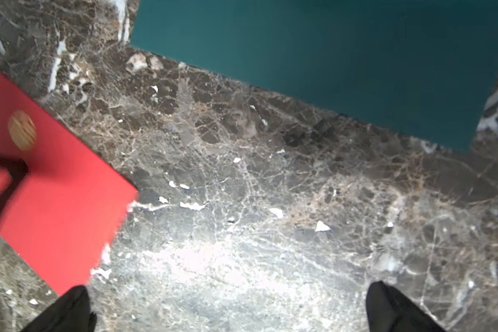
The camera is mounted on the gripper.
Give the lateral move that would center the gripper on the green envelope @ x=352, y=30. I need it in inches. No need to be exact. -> right by 3 in
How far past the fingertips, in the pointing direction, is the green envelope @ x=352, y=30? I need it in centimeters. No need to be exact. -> 11 cm
